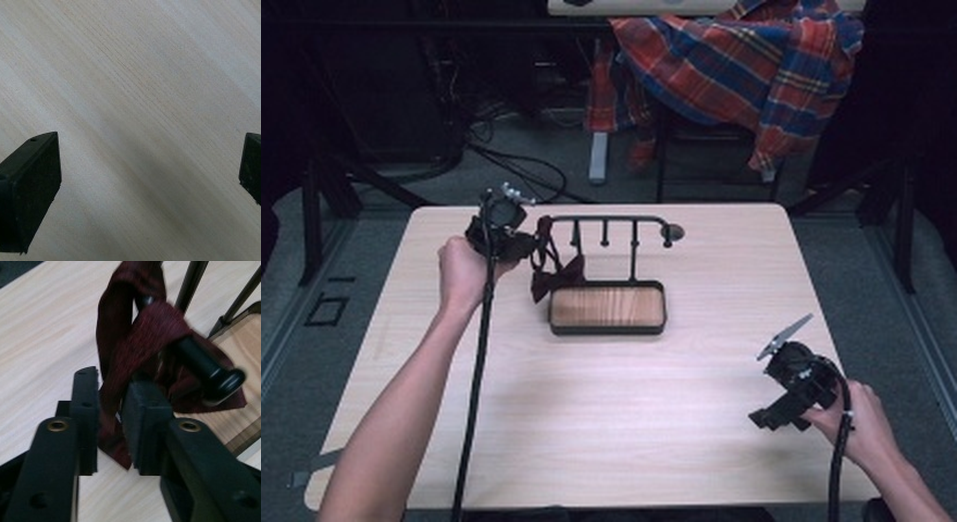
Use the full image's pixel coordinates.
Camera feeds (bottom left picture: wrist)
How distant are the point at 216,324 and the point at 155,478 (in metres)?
0.168

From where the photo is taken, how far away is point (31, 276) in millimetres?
324

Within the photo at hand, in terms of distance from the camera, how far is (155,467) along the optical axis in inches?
3.54

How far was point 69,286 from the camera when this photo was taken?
31.9 centimetres

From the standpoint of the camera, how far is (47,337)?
292 mm

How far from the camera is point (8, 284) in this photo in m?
0.319

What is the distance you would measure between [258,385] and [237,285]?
13.2cm

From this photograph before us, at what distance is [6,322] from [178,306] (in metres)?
0.243

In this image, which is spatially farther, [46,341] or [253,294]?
[253,294]

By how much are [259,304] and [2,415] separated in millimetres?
298

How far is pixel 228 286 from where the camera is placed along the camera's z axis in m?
0.321

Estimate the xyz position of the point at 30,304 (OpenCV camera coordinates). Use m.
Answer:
(-0.130, -0.114, 0.309)

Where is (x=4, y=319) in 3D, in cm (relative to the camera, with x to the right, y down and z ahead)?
(-16.2, -9.3, 30.1)

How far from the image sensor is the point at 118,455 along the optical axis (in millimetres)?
243

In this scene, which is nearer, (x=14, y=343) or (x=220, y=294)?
(x=14, y=343)

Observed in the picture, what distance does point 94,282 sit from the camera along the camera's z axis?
32.2 cm

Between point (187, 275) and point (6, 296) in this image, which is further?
point (6, 296)

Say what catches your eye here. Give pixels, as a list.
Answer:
- bow tie [148,337]
